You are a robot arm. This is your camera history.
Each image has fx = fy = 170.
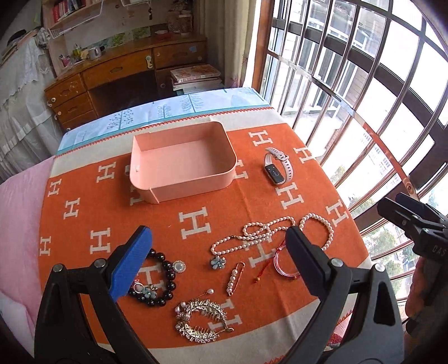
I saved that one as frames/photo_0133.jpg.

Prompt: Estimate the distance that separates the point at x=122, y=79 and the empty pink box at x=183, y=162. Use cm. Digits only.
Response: 113.6

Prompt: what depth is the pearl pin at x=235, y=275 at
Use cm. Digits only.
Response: 21.3

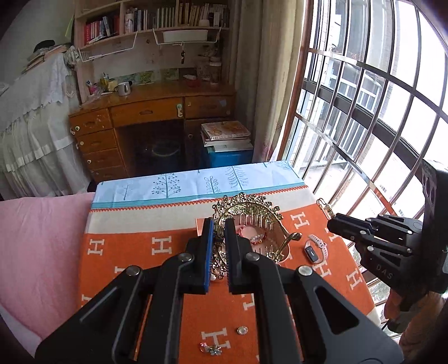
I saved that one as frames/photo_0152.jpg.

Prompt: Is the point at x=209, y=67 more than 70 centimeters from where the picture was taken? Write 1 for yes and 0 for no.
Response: 1

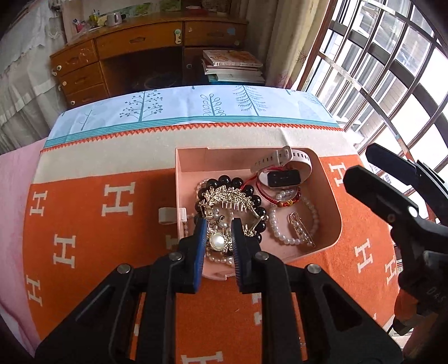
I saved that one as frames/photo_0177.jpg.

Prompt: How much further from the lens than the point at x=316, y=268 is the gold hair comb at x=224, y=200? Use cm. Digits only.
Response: 12.5

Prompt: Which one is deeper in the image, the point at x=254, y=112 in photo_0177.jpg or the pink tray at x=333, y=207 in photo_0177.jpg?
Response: point at x=254, y=112 in photo_0177.jpg

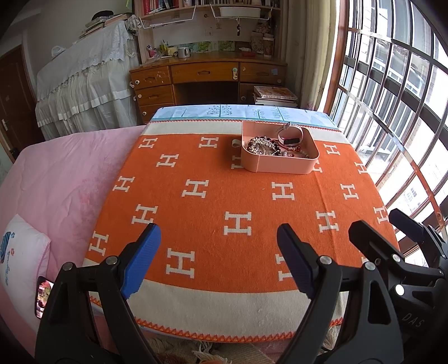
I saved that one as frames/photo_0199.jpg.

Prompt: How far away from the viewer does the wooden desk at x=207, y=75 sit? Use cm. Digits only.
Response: 110.3

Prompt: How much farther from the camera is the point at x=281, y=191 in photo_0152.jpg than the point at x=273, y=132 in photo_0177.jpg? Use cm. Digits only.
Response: 21.4

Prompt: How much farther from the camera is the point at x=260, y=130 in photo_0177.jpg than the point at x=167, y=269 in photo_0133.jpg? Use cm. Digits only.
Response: 6.4

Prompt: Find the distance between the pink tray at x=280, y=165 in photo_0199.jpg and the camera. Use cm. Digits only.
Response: 34.5

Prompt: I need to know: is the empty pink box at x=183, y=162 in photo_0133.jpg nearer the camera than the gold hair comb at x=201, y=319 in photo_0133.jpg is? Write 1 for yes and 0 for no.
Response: 0

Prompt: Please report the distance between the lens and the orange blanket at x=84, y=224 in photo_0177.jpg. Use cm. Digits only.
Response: 16.6

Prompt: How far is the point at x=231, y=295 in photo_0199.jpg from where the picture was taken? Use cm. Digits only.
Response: 20.5

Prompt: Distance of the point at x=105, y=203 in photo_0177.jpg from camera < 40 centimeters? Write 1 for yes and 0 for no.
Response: 1

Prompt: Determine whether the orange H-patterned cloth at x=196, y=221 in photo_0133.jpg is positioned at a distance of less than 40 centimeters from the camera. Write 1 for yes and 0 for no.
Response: 1

